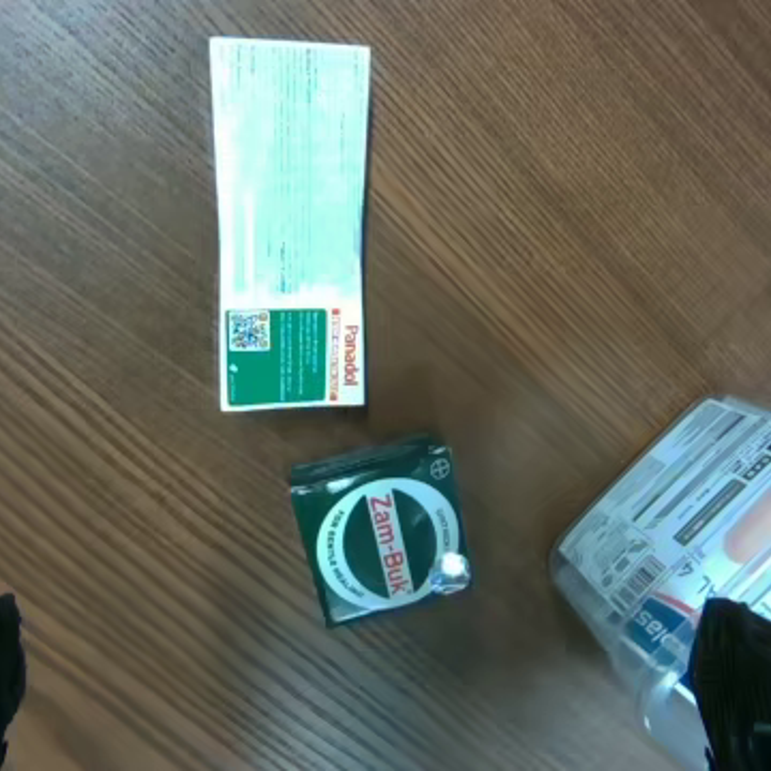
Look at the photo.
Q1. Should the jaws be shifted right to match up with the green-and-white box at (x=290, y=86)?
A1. No.

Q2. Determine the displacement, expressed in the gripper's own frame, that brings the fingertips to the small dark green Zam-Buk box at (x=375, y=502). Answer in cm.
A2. right 0.5 / down 8.0 / forward 14.2

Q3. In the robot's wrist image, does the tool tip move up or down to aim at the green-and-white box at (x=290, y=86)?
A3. up

